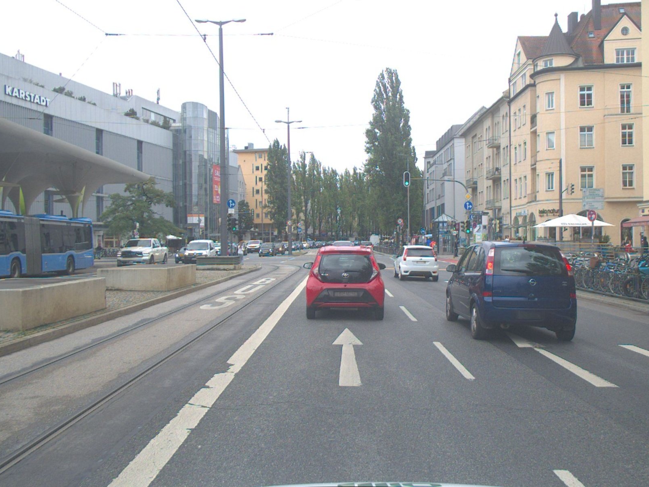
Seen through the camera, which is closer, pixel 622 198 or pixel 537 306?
pixel 537 306

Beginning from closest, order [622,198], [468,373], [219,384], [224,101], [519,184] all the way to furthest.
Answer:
[219,384]
[468,373]
[224,101]
[622,198]
[519,184]

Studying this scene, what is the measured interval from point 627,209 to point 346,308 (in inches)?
2262

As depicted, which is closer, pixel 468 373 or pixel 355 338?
pixel 468 373

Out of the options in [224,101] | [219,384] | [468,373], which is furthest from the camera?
[224,101]

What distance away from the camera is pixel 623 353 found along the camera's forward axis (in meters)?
9.44

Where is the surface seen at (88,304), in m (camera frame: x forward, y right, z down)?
(13.37, -4.72, 1.16)

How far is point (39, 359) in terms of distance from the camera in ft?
29.4

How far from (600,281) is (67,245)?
2761 cm

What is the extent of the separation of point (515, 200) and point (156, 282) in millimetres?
63363

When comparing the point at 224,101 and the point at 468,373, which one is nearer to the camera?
the point at 468,373

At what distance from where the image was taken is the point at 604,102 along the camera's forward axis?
62498 millimetres

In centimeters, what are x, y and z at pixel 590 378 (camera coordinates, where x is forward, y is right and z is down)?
(756, 312, 152)

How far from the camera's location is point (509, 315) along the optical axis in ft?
32.6

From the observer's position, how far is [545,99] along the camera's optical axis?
2532 inches

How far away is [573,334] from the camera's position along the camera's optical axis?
34.1ft

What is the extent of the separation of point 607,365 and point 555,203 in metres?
58.6

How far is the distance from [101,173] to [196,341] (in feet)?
130

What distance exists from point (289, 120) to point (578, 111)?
101ft

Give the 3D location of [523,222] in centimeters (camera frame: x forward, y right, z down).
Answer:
(7364, 2271, -232)

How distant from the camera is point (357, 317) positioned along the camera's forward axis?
13.6m

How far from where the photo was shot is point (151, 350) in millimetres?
9569

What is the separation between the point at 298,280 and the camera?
88.7ft
